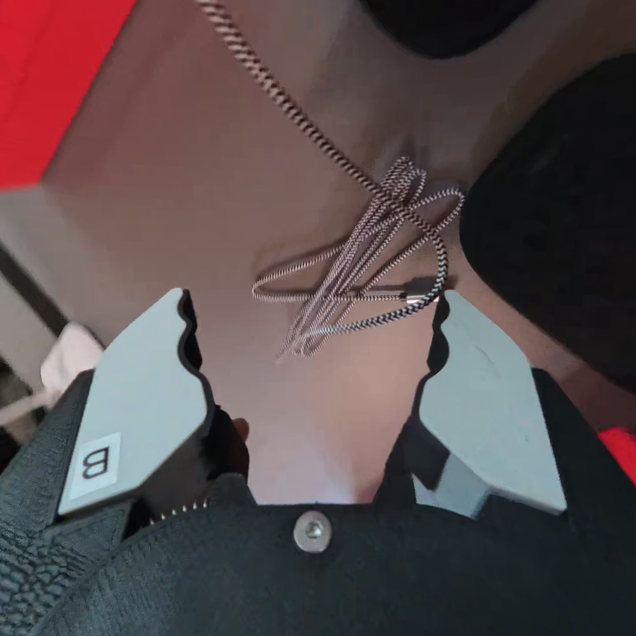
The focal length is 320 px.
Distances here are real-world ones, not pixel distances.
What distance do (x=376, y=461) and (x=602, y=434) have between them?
16.5cm

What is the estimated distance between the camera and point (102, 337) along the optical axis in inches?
14.56

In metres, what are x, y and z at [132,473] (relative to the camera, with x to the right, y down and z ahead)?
(-0.035, 0.029, 0.062)

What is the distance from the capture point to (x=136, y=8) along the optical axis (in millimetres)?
213

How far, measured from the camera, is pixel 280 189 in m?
0.228

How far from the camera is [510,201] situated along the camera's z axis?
0.547ft

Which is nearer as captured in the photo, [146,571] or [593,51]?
[146,571]

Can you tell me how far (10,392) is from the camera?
6.946 feet

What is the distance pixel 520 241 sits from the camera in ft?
0.565

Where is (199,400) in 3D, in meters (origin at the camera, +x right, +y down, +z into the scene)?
(-0.028, 0.019, 0.076)

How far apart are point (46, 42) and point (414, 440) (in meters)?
0.301

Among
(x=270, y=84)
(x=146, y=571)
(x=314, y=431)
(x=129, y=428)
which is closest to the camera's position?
(x=146, y=571)

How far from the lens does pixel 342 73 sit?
0.612 ft

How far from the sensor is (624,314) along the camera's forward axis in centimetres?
16.9

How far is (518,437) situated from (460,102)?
0.181 m

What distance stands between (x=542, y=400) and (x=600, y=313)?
14.0 centimetres

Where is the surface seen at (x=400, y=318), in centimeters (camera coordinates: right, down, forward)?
(5.8, 0.0, 23.0)

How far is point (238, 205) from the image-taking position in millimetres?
244

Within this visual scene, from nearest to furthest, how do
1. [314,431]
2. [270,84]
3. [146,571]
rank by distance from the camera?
[146,571]
[270,84]
[314,431]

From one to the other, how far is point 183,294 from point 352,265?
0.139 metres

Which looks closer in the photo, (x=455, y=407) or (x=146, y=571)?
(x=146, y=571)

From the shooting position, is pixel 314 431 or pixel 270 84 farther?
pixel 314 431

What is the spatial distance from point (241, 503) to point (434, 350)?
71 mm
